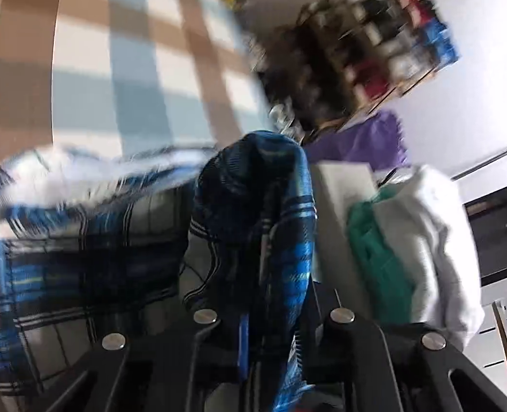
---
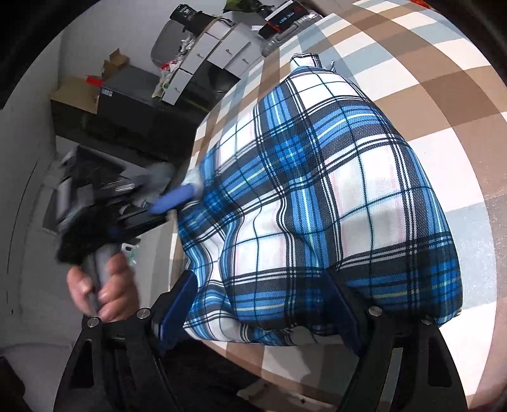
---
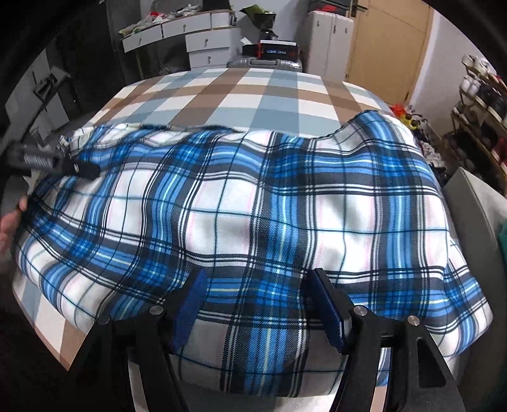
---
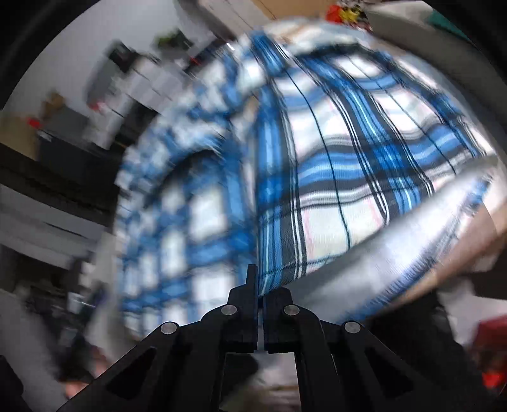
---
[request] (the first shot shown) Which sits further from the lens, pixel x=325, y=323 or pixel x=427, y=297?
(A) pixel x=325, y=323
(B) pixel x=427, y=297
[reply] (B) pixel x=427, y=297
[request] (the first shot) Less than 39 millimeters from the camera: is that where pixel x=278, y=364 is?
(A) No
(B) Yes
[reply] (A) No
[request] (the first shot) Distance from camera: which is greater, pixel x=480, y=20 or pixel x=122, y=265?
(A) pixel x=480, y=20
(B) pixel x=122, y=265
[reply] (A) pixel x=480, y=20
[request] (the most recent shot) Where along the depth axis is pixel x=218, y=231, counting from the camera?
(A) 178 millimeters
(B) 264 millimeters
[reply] (A) 178 millimeters
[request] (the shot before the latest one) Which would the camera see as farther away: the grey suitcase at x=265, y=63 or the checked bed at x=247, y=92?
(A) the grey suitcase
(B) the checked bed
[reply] (A) the grey suitcase
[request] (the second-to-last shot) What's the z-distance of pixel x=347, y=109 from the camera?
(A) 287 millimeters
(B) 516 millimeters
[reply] (A) 287 millimeters
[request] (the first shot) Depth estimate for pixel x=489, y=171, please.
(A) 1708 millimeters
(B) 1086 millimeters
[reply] (B) 1086 millimeters
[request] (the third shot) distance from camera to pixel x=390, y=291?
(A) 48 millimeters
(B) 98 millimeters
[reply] (B) 98 millimeters
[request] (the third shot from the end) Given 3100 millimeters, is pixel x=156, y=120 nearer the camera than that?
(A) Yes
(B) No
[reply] (A) Yes
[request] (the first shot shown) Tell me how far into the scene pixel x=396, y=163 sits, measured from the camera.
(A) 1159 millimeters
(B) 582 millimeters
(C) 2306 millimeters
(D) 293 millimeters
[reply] (A) 1159 millimeters
